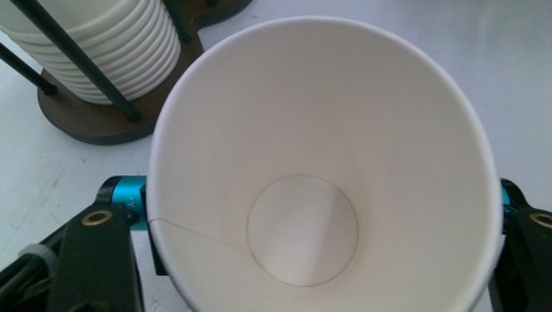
Operator: i need the depth for the single paper cup at <319, 169>
Measure in centimetres. Roughly is fine.
Robot: 12cm
Operator: i need the depth for the point at <257, 235>
Measure in centimetres. Roughly is fine.
Robot: 12cm
Operator: i need the depth for the point at <509, 204>
Measure in centimetres. Roughly is fine.
Robot: 7cm
Operator: i need the depth for the point at <487, 191>
Measure in centimetres. Roughly is fine.
Robot: 6cm
Operator: i need the depth for the point at <332, 187>
Measure in centimetres. Roughly is fine.
Robot: 13cm
Operator: i need the depth for the point at <376, 16>
Measure in centimetres. Roughly is fine.
Robot: 20cm
Operator: Any idea how far the point at <332, 187> is from the point at <257, 235>? Measure in centimetres. Roughly is fine.
Robot: 4cm
Operator: How far from the camera would you say the point at <371, 70> is? Measure in centimetres. Roughly is fine.
Robot: 8cm
